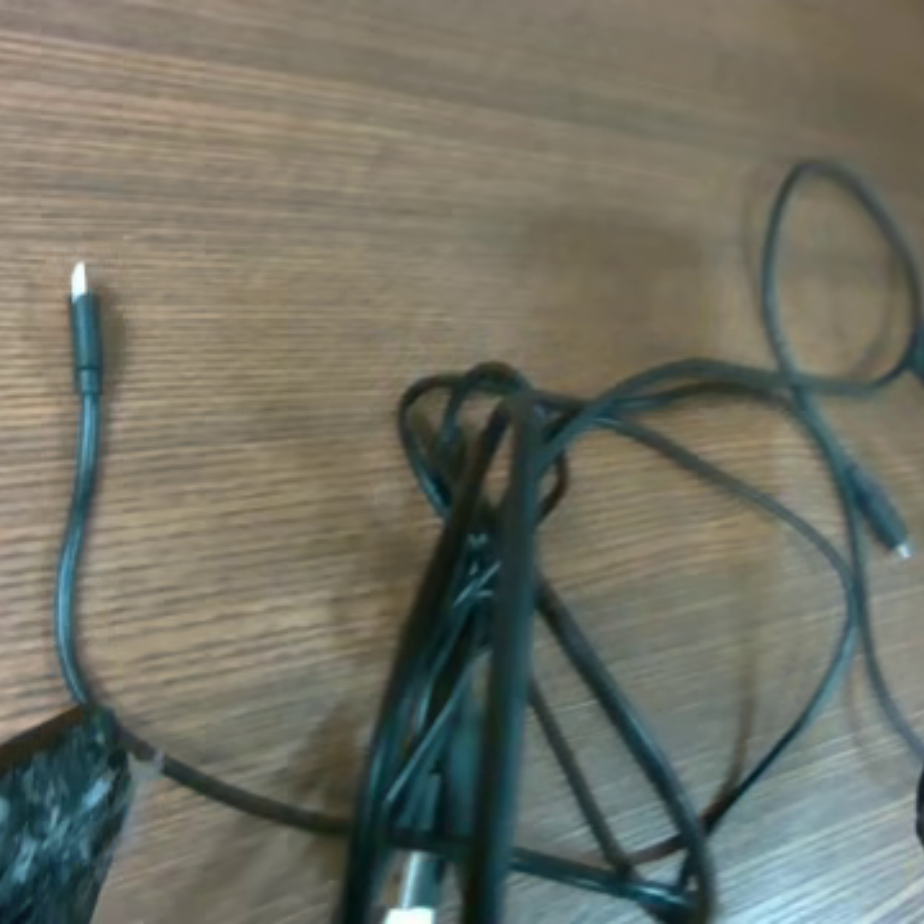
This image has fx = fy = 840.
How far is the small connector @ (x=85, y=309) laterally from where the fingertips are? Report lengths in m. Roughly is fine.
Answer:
0.10 meters left
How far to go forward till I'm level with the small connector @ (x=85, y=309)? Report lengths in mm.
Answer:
About 104 millimeters
